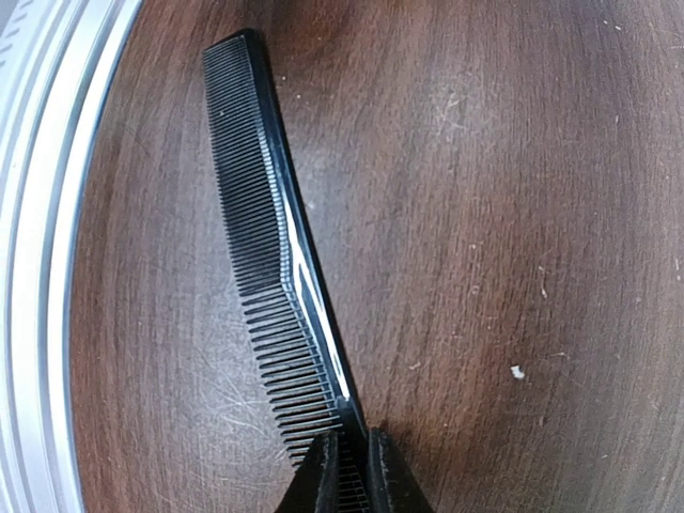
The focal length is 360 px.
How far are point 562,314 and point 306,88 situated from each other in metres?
0.102

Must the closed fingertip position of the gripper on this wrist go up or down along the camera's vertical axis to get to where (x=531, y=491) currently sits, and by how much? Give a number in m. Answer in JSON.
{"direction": "down", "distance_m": 0.021}

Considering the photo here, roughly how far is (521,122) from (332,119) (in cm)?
5.6

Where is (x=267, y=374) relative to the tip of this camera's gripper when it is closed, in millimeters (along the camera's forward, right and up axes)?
(6, -24, 20)

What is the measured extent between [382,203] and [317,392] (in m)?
0.055

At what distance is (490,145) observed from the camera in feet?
0.314

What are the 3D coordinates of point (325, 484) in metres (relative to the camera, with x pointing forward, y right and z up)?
(0.066, -0.005, -0.049)

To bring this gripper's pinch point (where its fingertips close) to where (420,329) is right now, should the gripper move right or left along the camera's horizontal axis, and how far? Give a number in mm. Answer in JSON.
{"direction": "right", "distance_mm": 18}

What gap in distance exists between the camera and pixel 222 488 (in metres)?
0.099

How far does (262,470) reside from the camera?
9.8cm

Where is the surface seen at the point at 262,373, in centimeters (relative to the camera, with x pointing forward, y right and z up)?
(9.9, -2.4, -3.4)

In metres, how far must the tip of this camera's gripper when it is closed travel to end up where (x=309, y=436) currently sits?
0.013

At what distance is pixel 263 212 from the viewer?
100mm

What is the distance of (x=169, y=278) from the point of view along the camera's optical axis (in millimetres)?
104

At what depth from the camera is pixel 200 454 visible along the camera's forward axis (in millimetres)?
100

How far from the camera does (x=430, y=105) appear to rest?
3.86 inches

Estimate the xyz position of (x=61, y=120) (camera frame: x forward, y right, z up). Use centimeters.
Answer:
(11.3, -12.1, 5.7)

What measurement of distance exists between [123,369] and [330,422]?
0.241ft

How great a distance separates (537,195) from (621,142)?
1.57 inches

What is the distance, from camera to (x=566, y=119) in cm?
9.3

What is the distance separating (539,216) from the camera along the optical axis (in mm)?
93

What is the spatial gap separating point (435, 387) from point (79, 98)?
0.558 feet
